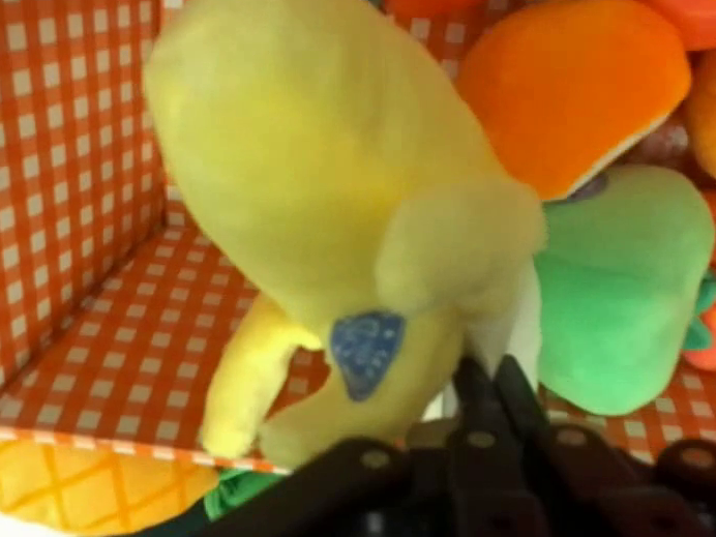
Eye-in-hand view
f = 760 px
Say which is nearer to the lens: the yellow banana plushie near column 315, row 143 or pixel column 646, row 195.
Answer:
The yellow banana plushie near column 315, row 143
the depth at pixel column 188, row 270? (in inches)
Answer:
About 9.4 inches
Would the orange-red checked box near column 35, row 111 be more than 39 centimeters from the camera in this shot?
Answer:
No
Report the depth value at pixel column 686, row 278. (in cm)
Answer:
About 19.0 centimeters
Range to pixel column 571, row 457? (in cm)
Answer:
About 12.2 centimeters
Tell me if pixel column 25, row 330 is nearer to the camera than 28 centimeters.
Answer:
Yes
